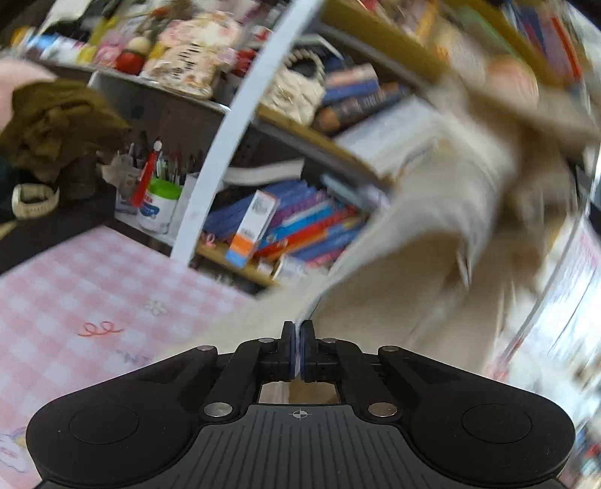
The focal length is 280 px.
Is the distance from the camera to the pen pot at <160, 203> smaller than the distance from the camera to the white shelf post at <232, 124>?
No.

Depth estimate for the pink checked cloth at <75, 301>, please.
29.3 centimeters.

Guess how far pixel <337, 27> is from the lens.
46.5 centimeters.

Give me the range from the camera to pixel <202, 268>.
55.1 centimeters.

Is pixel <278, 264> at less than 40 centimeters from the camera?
No.

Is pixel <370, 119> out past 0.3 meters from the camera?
Yes.

